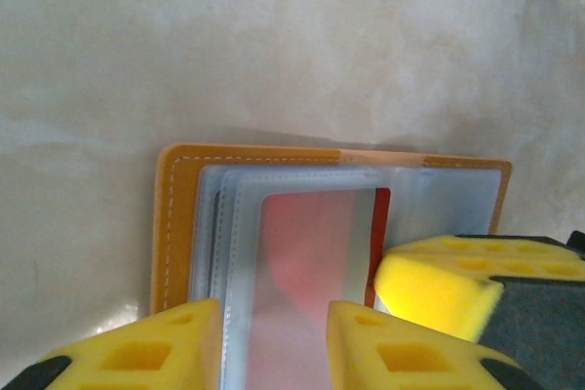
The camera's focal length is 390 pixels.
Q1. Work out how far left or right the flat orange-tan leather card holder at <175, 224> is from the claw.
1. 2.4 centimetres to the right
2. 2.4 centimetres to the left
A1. 2. 2.4 centimetres to the left

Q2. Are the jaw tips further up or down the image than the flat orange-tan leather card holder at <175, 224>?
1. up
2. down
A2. 2. down

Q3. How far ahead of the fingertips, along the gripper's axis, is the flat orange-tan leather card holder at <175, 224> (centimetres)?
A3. 1.0 centimetres

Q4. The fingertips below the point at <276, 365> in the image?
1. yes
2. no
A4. 2. no

